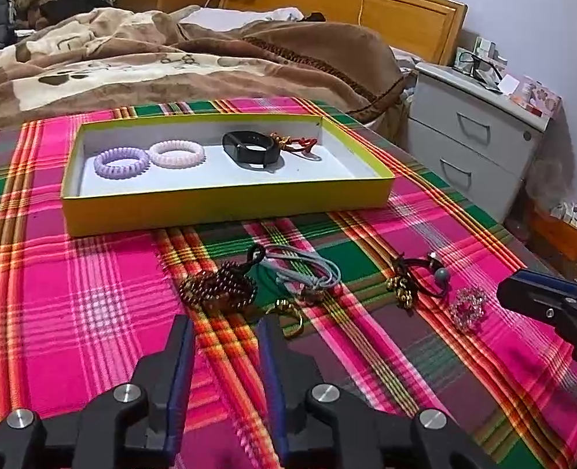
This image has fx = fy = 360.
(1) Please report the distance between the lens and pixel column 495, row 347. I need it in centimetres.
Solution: 21.8 centimetres
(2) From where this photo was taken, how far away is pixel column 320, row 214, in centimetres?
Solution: 30.5 centimetres
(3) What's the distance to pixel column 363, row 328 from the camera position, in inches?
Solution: 8.5 inches
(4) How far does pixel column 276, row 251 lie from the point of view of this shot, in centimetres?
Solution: 25.7 centimetres
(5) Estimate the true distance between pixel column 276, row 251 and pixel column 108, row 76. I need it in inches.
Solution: 28.1 inches
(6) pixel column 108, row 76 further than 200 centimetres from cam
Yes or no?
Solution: no
